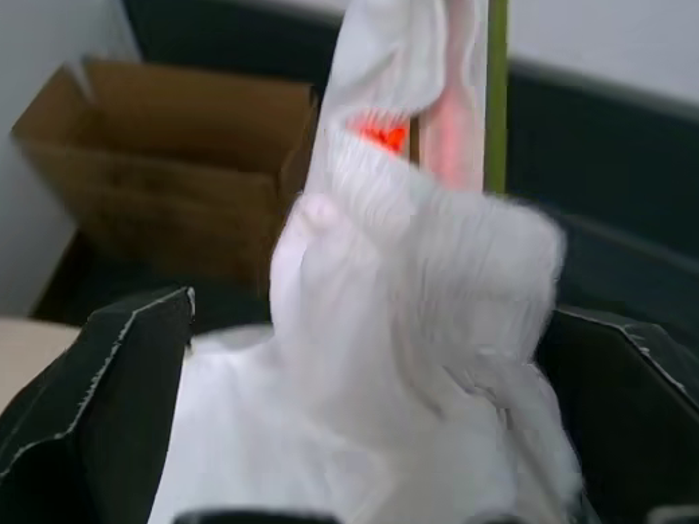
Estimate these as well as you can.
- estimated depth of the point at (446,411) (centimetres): 8
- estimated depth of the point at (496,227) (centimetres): 8
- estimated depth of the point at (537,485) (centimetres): 8
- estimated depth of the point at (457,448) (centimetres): 8
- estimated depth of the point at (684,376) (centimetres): 7
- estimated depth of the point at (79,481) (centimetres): 6
